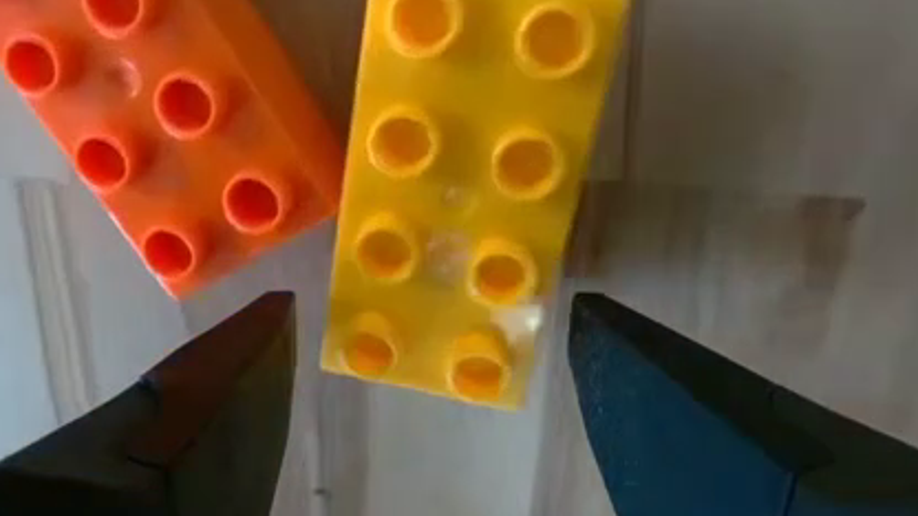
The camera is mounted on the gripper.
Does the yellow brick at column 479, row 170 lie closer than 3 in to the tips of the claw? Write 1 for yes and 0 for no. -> 1
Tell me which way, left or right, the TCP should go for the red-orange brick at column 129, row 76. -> left
